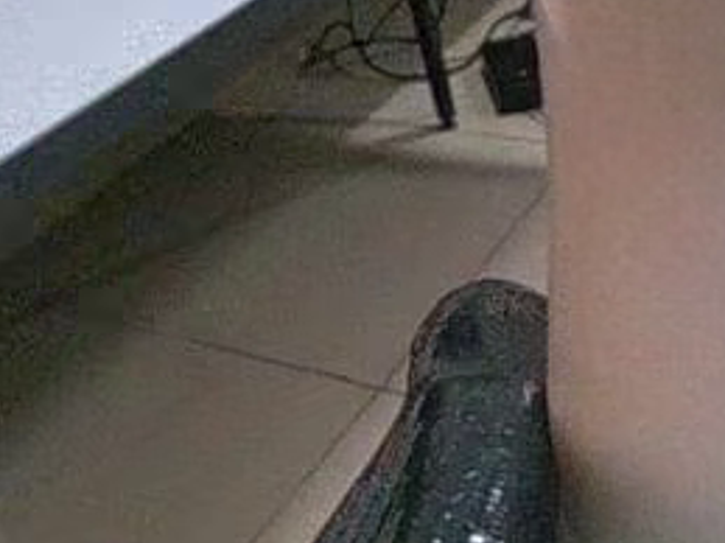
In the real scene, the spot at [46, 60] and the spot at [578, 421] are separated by 373 mm, point to point.
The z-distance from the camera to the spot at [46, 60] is 412 mm.
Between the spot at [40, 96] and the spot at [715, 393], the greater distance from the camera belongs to the spot at [40, 96].
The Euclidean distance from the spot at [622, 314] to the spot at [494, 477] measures 14 mm.
